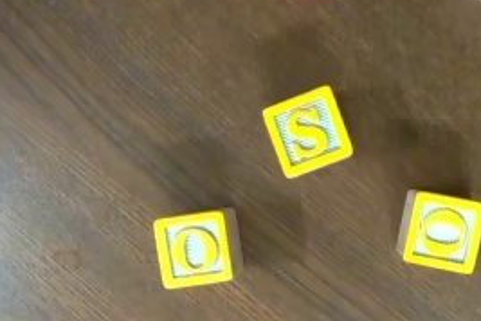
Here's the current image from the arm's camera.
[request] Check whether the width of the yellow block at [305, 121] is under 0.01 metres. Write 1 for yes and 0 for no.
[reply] 0
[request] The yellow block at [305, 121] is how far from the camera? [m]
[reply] 0.242 metres
